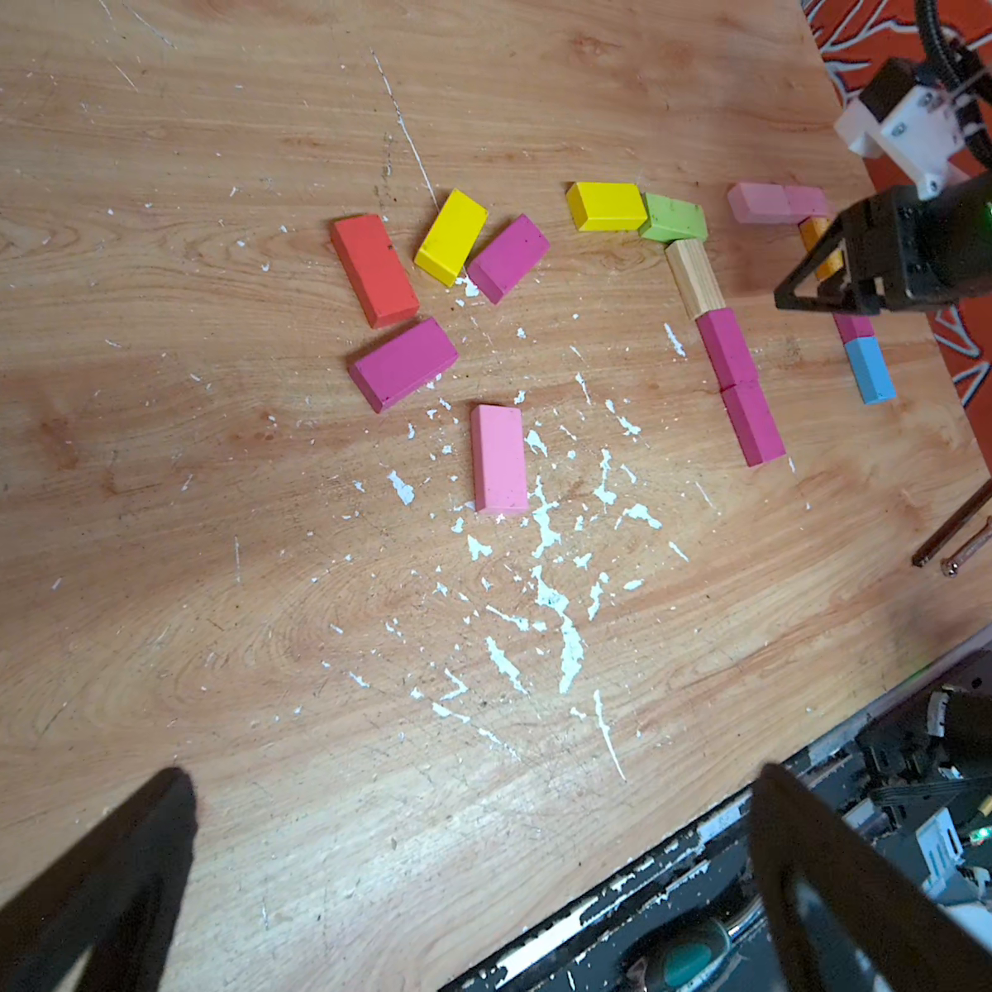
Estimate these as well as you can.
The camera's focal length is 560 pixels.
Query: From the tips of the fingers, how far is it to the yellow block at [455, 232]?
Result: 0.329 meters.
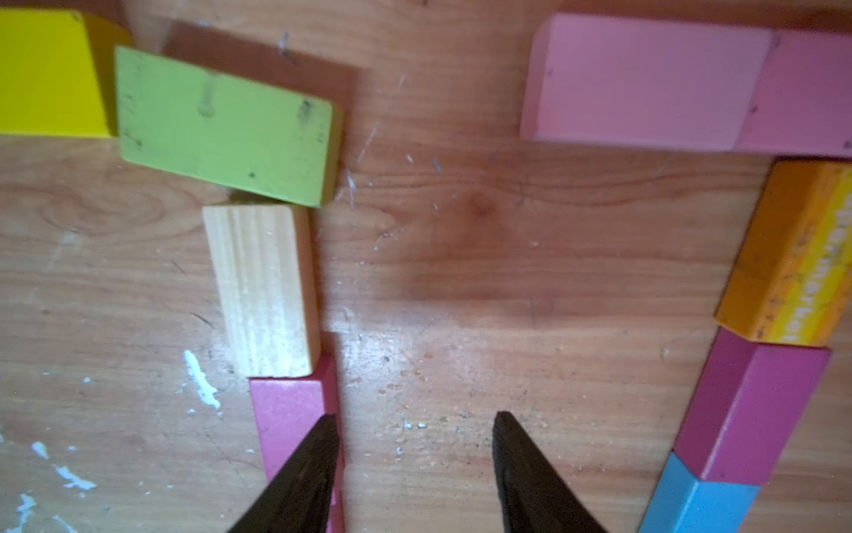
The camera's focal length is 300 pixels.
Query: From the tips of the fingers, how far is it to the magenta rectangular block at [631, 82]?
Result: 0.115 meters.
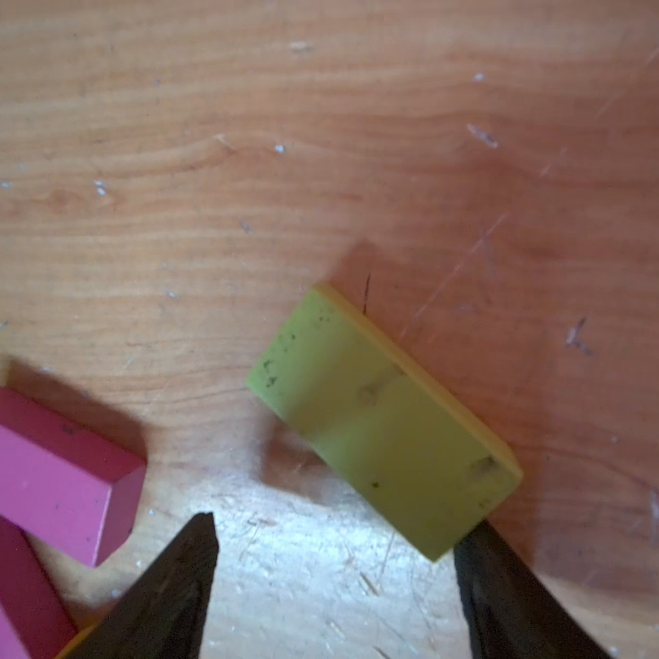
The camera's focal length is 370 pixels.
Query: From the tips of the fingers, how far is it to the wood block at [401, 440]?
Result: 0.032 meters.
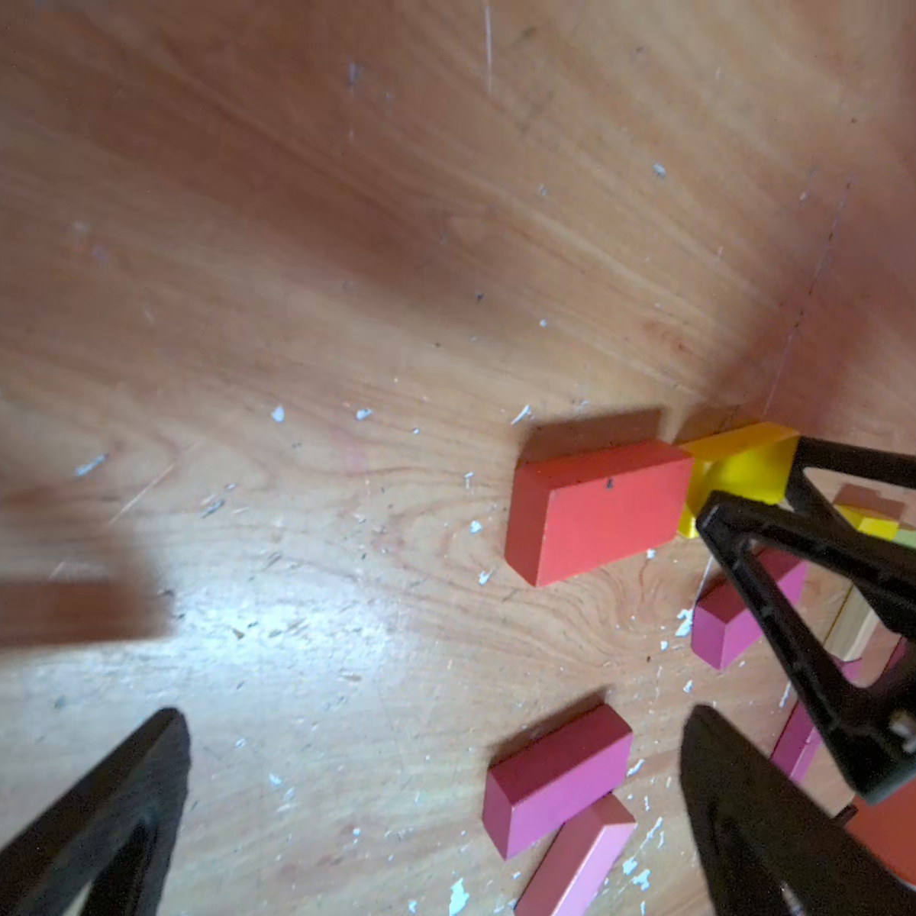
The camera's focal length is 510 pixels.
Query: From the tips of the fingers, how far is it to the yellow block at [743, 459]?
Result: 0.145 meters.
